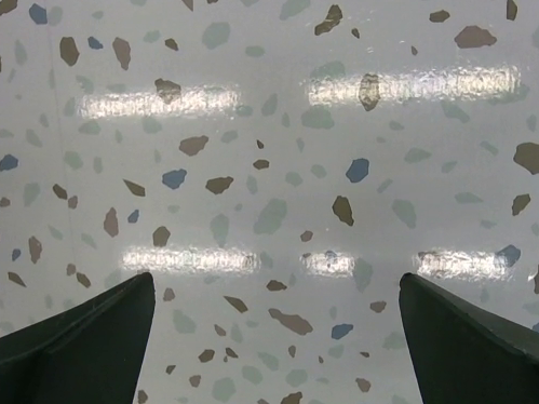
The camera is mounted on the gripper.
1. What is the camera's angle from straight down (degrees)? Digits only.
16
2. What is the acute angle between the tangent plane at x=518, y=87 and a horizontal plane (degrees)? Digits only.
0
